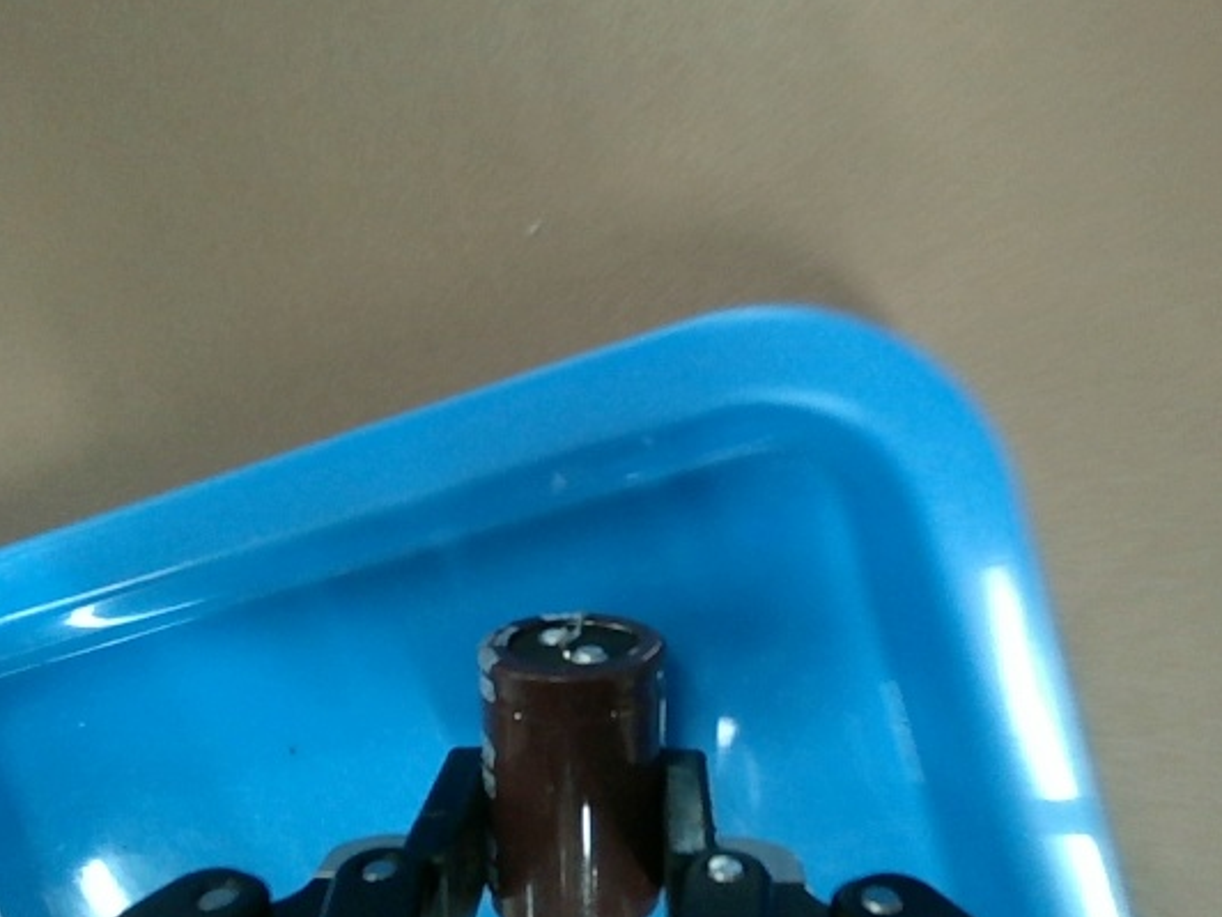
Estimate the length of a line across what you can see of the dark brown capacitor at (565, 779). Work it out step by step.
Physical size ≈ 2.8 cm
Opposite edges: (485, 779), (660, 779)
Apparent size = 660 − 485 = 175 px
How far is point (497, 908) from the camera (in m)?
0.15
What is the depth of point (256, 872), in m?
0.19
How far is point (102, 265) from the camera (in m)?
0.18
